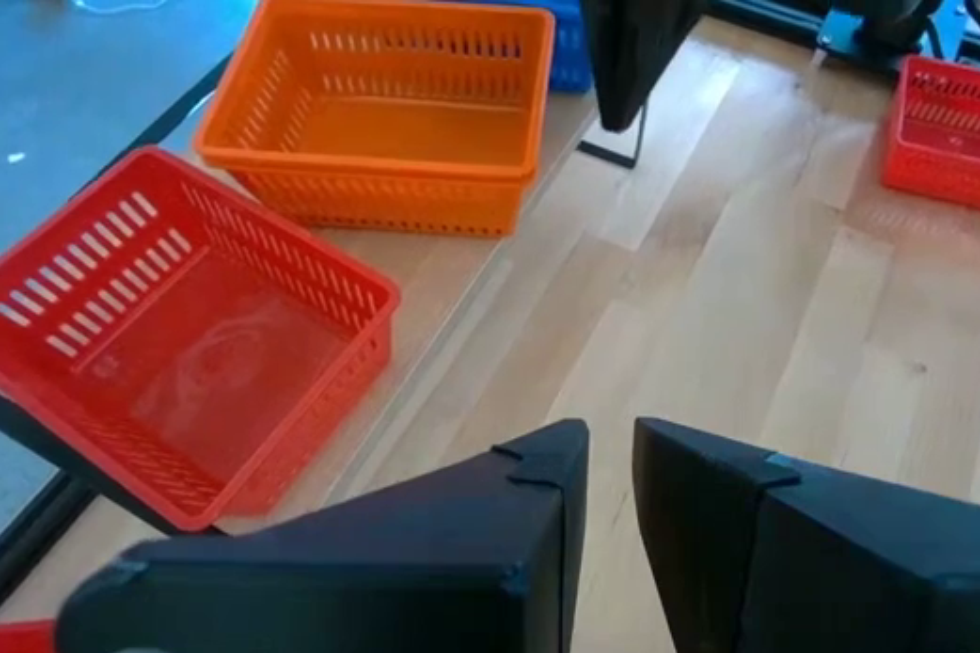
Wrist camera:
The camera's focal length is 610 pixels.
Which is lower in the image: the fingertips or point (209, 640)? Point (209, 640).
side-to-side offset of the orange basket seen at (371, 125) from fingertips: Left 0.115 m.
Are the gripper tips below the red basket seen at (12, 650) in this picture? No.
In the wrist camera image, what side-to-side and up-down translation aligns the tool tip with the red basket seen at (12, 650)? Left 0.293 m, then down 0.201 m.
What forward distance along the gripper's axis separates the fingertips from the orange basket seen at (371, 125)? 0.268 m.
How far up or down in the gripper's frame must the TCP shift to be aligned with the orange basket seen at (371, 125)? Up 0.055 m.
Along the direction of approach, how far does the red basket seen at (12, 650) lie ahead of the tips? 0.144 m.
